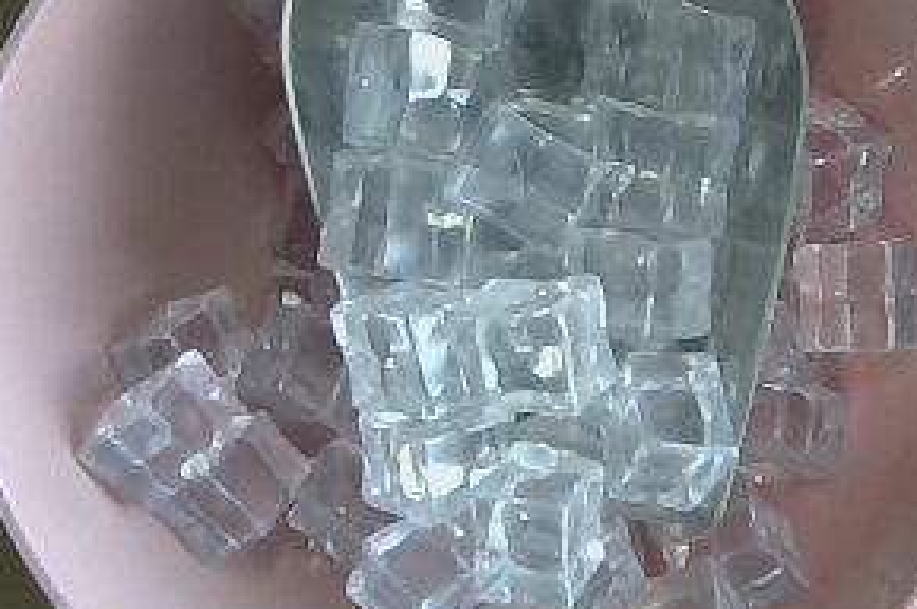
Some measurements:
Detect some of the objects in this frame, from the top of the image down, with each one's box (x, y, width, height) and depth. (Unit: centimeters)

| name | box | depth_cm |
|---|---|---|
| clear ice cube | [343, 22, 155, 133] | 28.1 |
| clear ice cube | [800, 98, 95, 143] | 31.8 |
| clear ice cube | [574, 228, 140, 118] | 28.3 |
| clear ice cube | [108, 285, 139, 102] | 32.1 |
| clear ice cube | [606, 352, 133, 171] | 27.5 |
| clear ice cube | [739, 381, 108, 101] | 32.9 |
| clear ice cube | [289, 438, 108, 130] | 31.5 |

